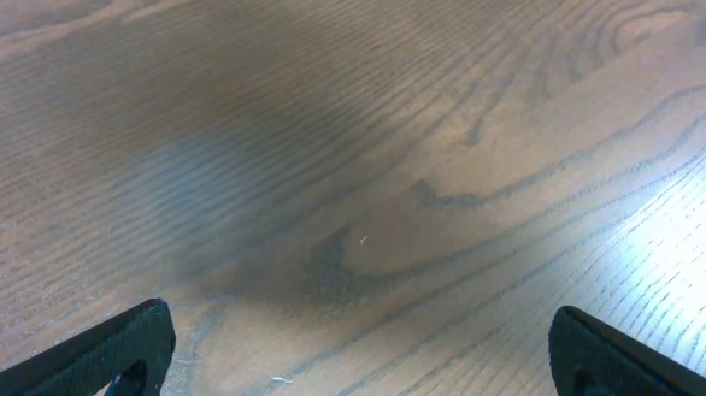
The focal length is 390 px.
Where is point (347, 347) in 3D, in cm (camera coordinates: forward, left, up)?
(20.7, 0.3, -7.8)

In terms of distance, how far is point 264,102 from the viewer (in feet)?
0.798

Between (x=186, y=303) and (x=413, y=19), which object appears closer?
(x=186, y=303)

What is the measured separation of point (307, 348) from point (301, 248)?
0.172 ft

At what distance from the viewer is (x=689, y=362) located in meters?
0.239

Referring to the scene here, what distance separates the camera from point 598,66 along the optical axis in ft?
0.999

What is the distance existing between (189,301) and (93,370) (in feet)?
0.447

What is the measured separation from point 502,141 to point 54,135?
27.2 cm

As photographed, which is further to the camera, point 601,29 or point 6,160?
point 601,29

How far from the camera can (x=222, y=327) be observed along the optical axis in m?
0.199

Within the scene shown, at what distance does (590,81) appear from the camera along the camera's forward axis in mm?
298

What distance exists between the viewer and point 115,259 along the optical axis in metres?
0.200

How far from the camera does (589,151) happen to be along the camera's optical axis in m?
0.276

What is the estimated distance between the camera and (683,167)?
28.7 centimetres

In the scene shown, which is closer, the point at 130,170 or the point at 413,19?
the point at 130,170

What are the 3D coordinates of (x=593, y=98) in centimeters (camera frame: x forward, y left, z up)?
(29.3, -18.4, 7.7)

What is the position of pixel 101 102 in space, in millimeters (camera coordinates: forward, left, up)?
(225, 145, 55)

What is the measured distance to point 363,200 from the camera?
234mm

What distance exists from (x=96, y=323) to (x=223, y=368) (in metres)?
0.065

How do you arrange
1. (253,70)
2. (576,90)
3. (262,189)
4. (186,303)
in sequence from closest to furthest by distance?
(186,303) < (262,189) < (253,70) < (576,90)

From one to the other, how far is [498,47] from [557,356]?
0.855 ft

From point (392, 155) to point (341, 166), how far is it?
0.034 m

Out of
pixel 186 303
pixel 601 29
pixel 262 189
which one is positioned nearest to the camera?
pixel 186 303
